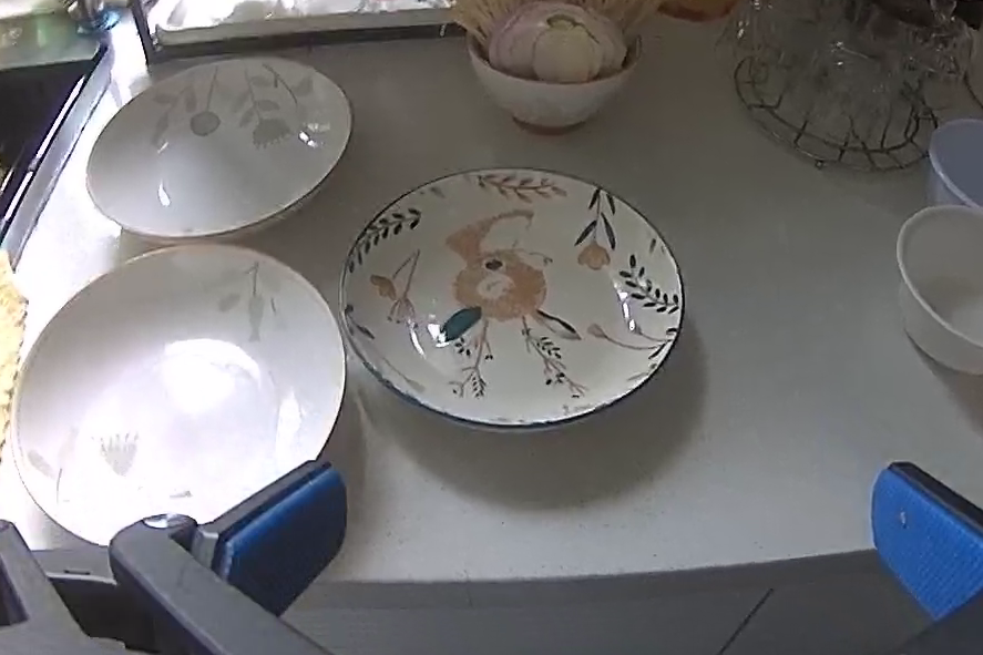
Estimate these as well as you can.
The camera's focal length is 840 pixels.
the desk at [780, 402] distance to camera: 451mm
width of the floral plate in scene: 188mm
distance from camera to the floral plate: 467mm
